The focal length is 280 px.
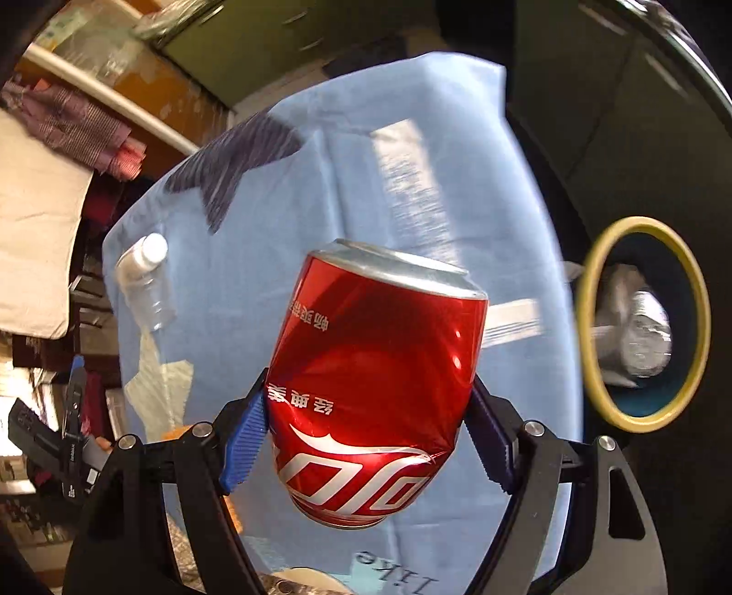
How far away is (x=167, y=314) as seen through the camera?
11.54 inches

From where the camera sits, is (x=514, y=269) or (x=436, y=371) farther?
(x=514, y=269)

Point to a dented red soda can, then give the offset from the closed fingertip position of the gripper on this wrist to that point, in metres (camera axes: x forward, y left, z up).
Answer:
(375,380), offset (-0.046, -0.003, 0.013)

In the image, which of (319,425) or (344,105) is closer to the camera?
(319,425)

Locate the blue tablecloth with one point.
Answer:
(284, 229)

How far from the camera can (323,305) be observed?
86 millimetres

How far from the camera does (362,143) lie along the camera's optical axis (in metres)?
0.230

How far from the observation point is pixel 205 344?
10.41 inches

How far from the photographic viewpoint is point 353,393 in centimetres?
8.5

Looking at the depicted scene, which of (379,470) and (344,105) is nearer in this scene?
(379,470)

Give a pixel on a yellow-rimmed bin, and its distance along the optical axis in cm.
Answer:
[590, 339], 19.5 cm

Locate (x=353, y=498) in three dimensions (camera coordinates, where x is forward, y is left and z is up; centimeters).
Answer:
(8.0, 0.3, -6.8)

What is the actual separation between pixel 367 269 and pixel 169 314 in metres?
0.321

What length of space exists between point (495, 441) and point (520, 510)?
0.029 metres

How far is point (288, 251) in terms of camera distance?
244 mm

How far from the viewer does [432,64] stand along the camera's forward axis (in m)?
0.207

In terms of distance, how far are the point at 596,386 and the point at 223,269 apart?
15.29 inches

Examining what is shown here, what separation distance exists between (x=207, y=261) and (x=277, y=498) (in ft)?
0.857

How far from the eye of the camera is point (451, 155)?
0.670ft

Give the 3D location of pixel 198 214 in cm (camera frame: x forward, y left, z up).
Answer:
(29.5, 20.3, 10.8)
